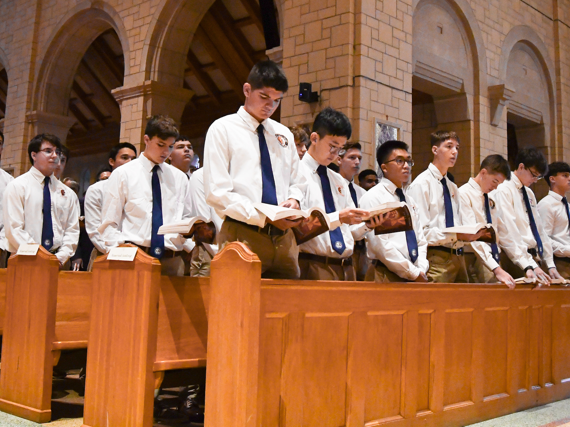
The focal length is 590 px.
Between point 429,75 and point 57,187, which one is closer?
point 57,187

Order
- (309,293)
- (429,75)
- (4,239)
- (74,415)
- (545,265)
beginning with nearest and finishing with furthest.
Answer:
(309,293) → (74,415) → (4,239) → (545,265) → (429,75)

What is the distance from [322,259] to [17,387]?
162cm

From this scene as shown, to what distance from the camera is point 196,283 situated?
2511 mm

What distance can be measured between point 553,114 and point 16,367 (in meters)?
9.33

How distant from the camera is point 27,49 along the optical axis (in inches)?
397

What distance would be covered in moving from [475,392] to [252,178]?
5.50ft

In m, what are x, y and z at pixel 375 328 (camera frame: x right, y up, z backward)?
(0.39, -0.49, -2.51)

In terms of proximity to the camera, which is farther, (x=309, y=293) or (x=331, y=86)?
(x=331, y=86)

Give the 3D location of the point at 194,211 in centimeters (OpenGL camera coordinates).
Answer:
(-54, 1, -346)

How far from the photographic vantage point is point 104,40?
38.8 feet

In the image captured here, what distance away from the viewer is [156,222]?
3.15m

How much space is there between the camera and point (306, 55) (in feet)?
20.6

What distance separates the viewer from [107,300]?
7.93ft

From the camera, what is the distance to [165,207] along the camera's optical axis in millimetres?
3280

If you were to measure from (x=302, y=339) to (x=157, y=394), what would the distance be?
1293 mm

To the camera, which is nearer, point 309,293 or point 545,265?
point 309,293

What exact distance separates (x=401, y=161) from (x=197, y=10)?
5.74 metres

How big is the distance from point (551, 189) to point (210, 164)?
413cm

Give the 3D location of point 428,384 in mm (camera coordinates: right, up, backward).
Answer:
(674, -806, -2774)

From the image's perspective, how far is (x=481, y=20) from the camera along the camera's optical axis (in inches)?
328

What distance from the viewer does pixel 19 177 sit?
373 centimetres

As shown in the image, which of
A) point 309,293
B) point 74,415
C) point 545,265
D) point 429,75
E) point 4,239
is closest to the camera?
point 309,293
